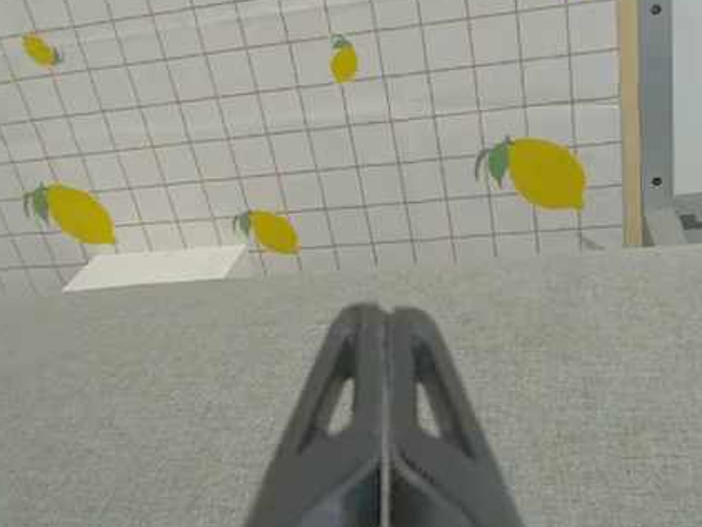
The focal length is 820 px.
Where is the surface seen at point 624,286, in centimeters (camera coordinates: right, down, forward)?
(13.0, 1.1, 39.1)

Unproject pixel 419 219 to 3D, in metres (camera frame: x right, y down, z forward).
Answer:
(0.081, -0.052, 0.958)

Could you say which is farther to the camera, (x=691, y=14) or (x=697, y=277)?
(x=691, y=14)

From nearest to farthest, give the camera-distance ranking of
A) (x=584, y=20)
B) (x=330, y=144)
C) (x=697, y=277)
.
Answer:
(x=697, y=277), (x=584, y=20), (x=330, y=144)

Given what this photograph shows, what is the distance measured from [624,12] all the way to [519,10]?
101mm

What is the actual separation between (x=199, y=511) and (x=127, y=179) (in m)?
0.78

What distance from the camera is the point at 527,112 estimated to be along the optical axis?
34.24 inches

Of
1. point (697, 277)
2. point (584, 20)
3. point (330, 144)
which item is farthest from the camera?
point (330, 144)

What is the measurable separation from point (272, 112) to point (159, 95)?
0.444 feet

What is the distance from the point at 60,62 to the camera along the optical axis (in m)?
0.95

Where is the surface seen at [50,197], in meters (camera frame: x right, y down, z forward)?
(-0.380, -0.084, 1.050)

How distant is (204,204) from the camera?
3.310 ft

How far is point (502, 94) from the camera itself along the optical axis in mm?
866

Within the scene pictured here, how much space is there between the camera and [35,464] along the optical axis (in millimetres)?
336

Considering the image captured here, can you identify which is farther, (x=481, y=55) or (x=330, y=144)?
(x=330, y=144)

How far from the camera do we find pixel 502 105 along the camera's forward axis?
872 mm

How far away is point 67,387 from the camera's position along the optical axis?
38.6 cm

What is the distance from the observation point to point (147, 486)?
312 mm

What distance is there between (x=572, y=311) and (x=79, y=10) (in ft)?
2.43

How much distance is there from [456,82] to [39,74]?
48.7 cm

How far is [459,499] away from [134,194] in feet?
3.25

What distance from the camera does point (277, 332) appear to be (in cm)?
40.0

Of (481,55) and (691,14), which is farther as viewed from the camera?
(691,14)
